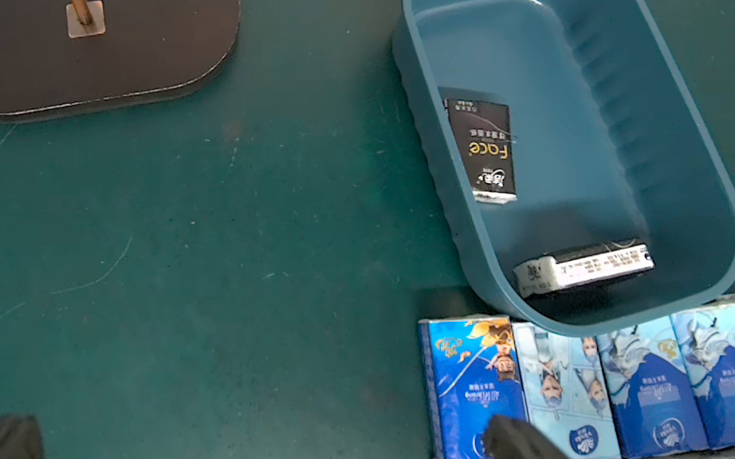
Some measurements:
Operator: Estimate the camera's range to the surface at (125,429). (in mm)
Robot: 315 millimeters
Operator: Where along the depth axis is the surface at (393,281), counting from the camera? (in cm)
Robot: 36.9 centimeters
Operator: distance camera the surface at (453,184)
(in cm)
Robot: 33.4 centimeters
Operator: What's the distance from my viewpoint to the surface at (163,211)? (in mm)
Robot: 338 millimeters
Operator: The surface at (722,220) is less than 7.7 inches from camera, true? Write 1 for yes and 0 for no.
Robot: 0
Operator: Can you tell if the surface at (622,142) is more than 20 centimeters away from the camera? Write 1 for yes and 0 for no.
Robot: 1
